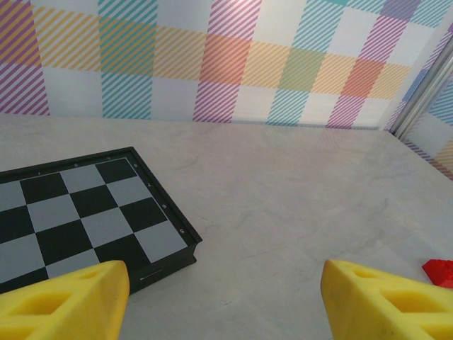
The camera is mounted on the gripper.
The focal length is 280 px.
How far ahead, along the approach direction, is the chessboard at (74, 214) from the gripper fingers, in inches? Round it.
7 inches.
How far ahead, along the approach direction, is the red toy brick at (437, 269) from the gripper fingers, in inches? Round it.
8 inches.
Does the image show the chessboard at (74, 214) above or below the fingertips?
Above.
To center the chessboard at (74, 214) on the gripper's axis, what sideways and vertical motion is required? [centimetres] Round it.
15 centimetres left; 9 centimetres down.
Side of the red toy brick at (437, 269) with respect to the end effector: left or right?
Right.
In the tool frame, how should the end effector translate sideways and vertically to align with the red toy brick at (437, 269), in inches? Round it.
11 inches right; 8 inches down.
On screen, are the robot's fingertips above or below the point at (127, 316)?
Above.
